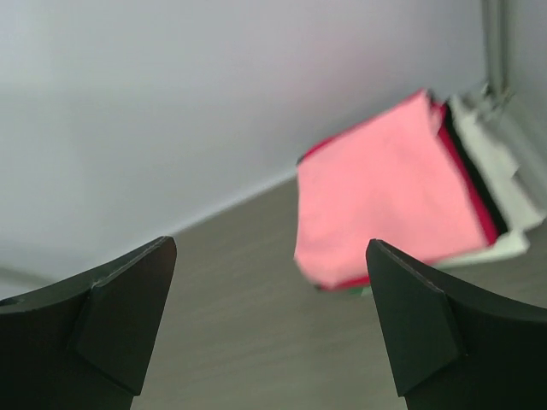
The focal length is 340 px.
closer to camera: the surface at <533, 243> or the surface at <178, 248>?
The surface at <533, 243>

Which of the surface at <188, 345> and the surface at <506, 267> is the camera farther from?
The surface at <188, 345>

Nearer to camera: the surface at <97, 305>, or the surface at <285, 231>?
The surface at <97, 305>

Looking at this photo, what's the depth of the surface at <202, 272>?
Approximately 71.2 centimetres

